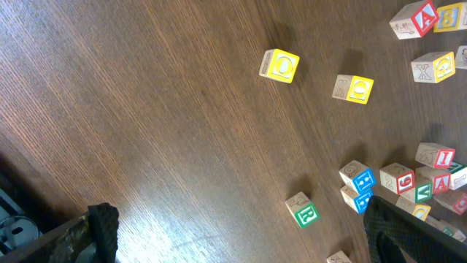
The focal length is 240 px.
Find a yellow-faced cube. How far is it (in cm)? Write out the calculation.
Location: (279, 63)
Opposite edges: (263, 60), (295, 70)
Size in pixels = sqrt((295 - 263)^2 + (70 - 60)^2) = 34 px
True size ≈ 3.8 cm
Depth = focal length * true size / size in pixels = 240 * 3.8 / 34 = 26.8 cm
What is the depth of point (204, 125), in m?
0.290
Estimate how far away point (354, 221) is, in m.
0.383
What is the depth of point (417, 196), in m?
0.355
